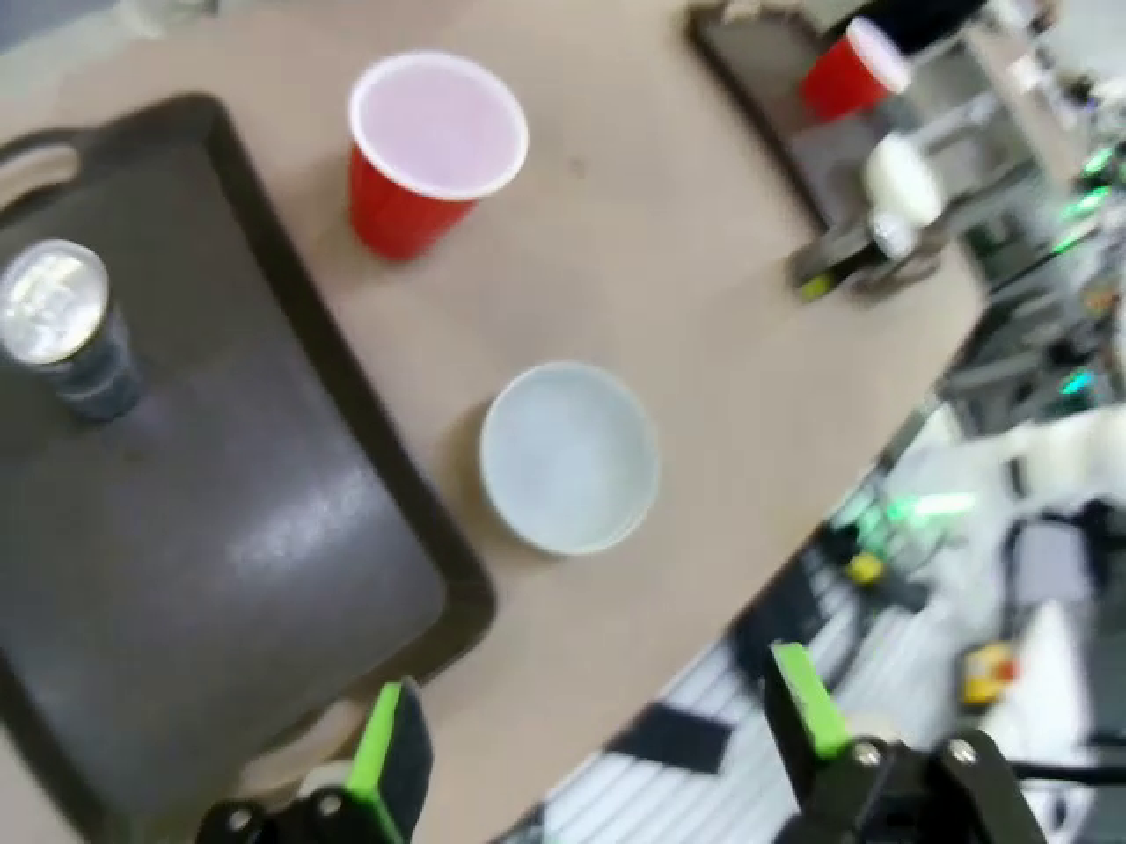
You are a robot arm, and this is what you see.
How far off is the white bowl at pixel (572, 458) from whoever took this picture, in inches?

15.9 inches

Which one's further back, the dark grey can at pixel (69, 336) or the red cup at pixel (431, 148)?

the red cup

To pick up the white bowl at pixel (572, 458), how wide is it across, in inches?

4.6 inches

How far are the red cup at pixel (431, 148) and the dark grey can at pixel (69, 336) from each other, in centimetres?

21.0 centimetres

